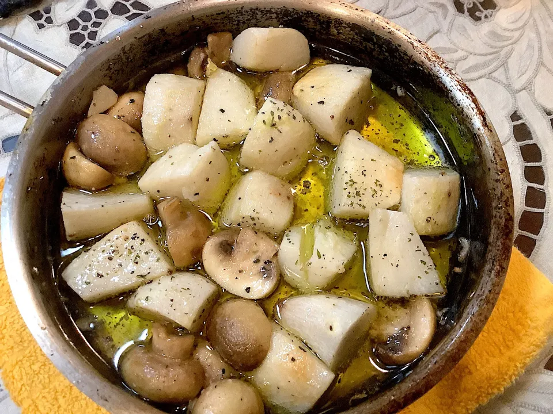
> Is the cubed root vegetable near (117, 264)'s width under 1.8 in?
Yes
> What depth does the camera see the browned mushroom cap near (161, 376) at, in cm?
About 24.9 cm
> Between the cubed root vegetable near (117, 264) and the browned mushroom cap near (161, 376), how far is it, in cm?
About 5.3 cm
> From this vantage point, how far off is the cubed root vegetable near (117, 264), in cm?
About 26.9 cm
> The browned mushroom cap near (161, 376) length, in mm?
About 35 mm
